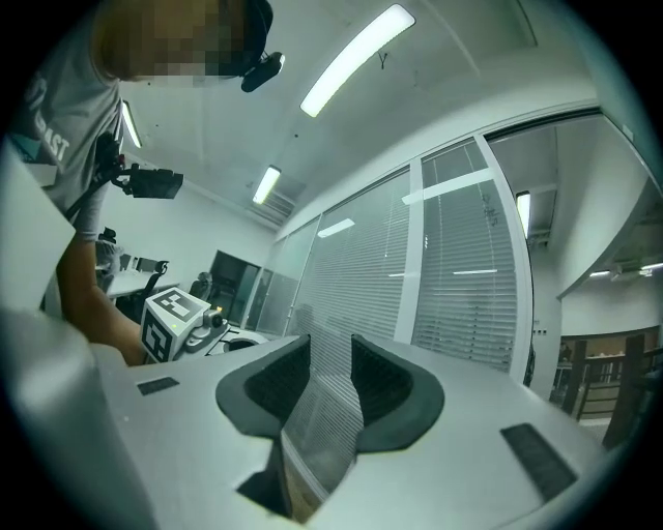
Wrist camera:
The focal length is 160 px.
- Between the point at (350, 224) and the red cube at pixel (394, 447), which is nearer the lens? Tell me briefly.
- I don't see a red cube.
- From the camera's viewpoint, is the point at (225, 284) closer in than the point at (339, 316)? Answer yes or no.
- No
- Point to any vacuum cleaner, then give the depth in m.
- The camera can't see the vacuum cleaner from here.
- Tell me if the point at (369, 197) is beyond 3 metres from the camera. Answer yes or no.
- No
